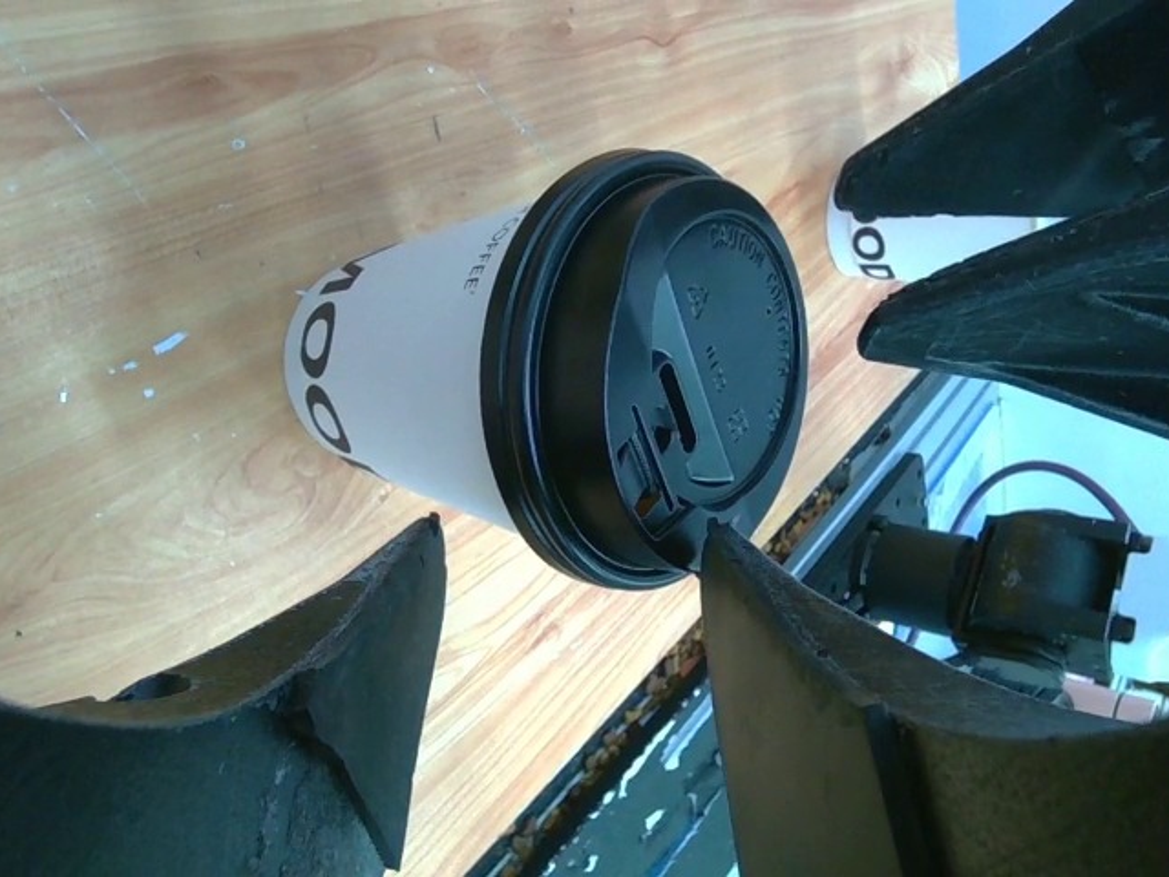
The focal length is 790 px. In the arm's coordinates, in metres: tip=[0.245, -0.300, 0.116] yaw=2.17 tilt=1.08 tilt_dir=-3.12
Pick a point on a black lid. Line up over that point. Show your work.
Black lid: at (643, 360)
Going straight down, the gripper lands at: (572, 538)
Gap right in the picture ≈ 0.004 m
Gap up in the picture ≈ 0.034 m
Picture right, in the arm's axes = (cos(yaw), sin(yaw)) = (cos(2.17), sin(2.17)) = (-0.564, 0.826)
Picture up, in the arm's axes = (-sin(yaw), cos(yaw)) = (-0.826, -0.564)
Move = gap right × picture right + gap up × picture up = 0.004 × (-0.564, 0.826) + 0.034 × (-0.826, -0.564) = (-0.030, -0.016) m
New position = tip + move = (0.245, -0.300) + (-0.030, -0.016) = (0.215, -0.316) m
Length of the move = √((-0.030)² + (-0.016)²) = 0.034 m
Lined up before moving (within 0.02 m)? 0.034 ≥ 0.02, so no
